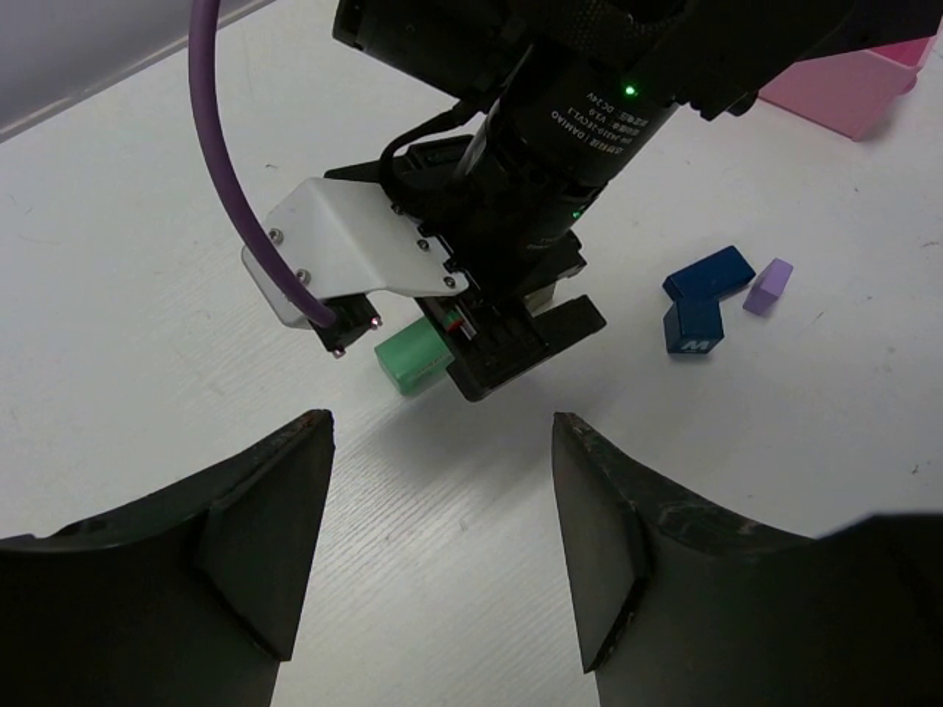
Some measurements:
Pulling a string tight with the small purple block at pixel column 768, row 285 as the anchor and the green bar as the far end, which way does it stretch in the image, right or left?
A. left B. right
A
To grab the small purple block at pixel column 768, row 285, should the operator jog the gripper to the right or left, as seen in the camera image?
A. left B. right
B
